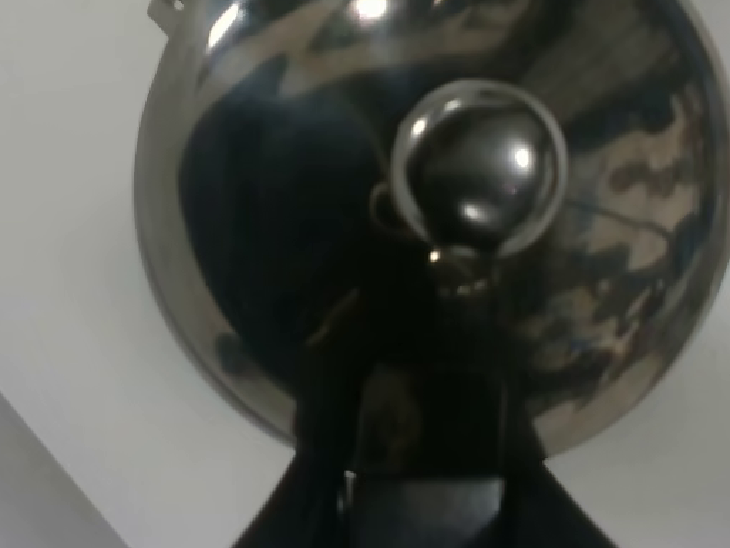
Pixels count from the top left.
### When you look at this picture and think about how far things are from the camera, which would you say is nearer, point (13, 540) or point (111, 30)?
Point (111, 30).

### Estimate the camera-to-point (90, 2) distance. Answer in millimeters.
Approx. 263 mm.

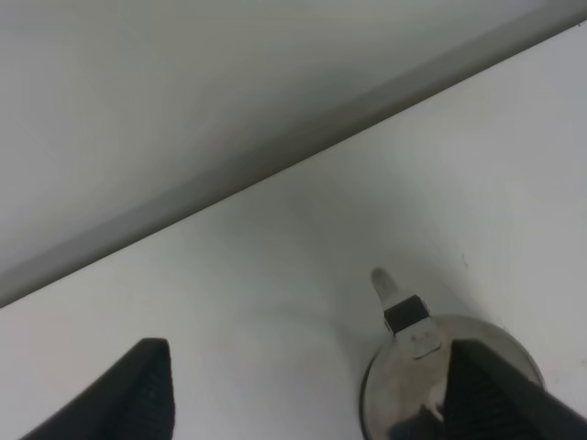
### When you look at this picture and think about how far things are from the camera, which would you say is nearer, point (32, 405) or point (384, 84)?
Point (32, 405).

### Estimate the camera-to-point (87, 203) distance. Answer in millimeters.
Approx. 408 mm.

